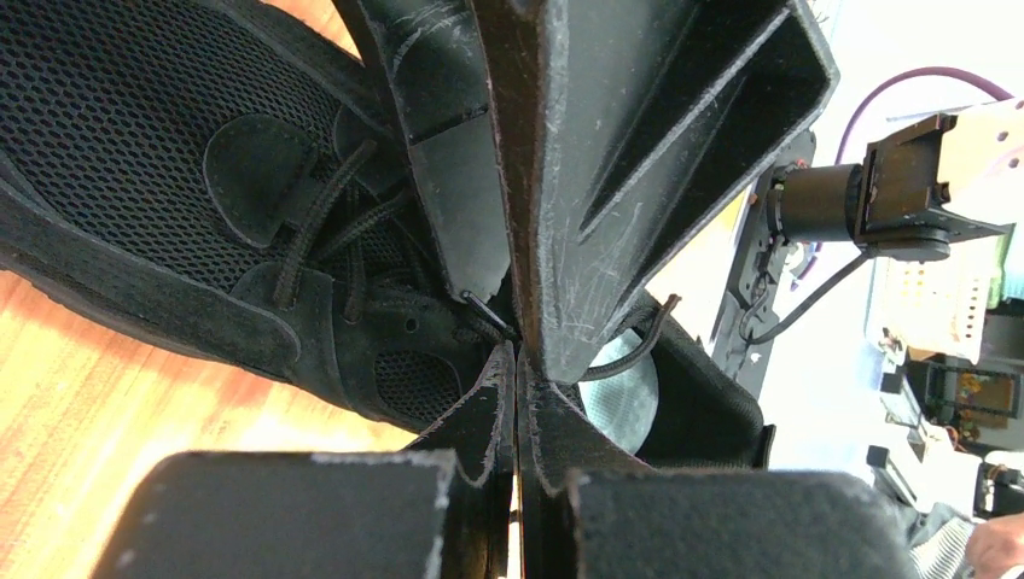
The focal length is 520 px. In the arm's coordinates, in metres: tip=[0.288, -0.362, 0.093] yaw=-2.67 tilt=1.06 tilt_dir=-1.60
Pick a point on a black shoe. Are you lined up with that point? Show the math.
Black shoe: at (211, 220)
Where the gripper would land if it went straight down: (384, 332)
Error right in the image ≈ -0.074 m
Error up in the image ≈ 0.033 m
Image right, in the arm's axes = (cos(yaw), sin(yaw)) = (cos(-2.67), sin(-2.67)) = (-0.891, -0.454)
Image up, in the arm's axes = (-sin(yaw), cos(yaw)) = (0.454, -0.891)
Move = error right · image right + error up · image up = -0.074 · (-0.891, -0.454) + 0.033 · (0.454, -0.891) = (0.081, 0.004) m
New position = tip + move = (0.288, -0.362) + (0.081, 0.004) = (0.369, -0.358) m
Length of the move = √(0.081² + 0.004²) = 0.081 m
Lined up (within 0.02 m)? 0.081 ≥ 0.02, so no
